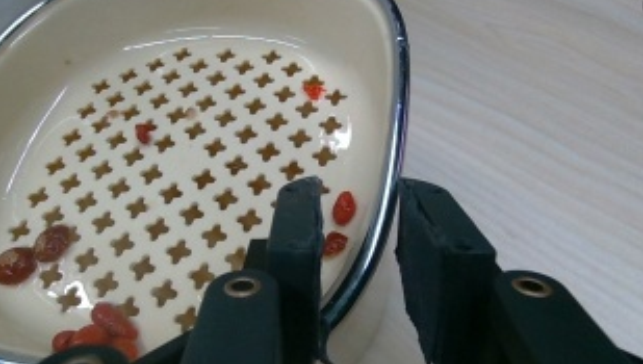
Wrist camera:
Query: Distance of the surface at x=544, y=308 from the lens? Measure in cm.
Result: 6.4 centimeters
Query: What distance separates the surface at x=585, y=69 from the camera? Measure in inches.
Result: 11.3 inches
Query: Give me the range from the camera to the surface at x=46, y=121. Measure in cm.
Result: 16.3 centimeters
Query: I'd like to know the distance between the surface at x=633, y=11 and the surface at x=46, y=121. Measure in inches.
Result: 14.2 inches
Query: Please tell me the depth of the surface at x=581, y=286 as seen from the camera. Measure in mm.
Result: 215 millimeters
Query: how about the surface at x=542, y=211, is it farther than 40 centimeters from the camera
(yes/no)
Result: no
